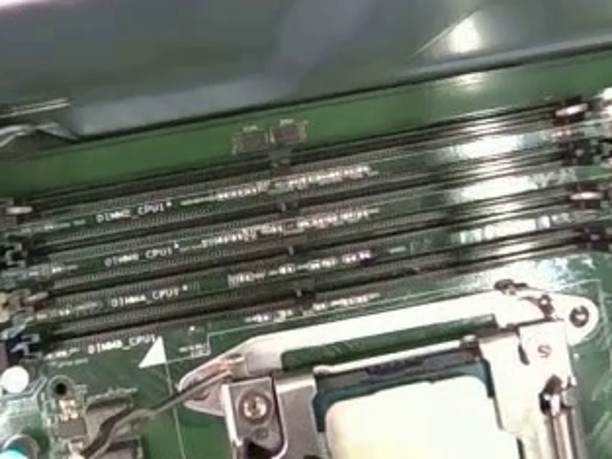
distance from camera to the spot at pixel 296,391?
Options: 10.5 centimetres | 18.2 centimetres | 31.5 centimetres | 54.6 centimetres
18.2 centimetres

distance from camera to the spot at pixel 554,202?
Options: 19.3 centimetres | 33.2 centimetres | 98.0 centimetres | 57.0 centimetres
19.3 centimetres

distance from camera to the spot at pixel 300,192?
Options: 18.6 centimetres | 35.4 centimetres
18.6 centimetres

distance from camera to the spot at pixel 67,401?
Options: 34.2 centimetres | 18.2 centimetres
18.2 centimetres

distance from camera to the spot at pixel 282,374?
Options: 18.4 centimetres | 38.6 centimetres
18.4 centimetres

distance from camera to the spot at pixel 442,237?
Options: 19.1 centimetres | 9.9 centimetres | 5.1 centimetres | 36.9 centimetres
19.1 centimetres

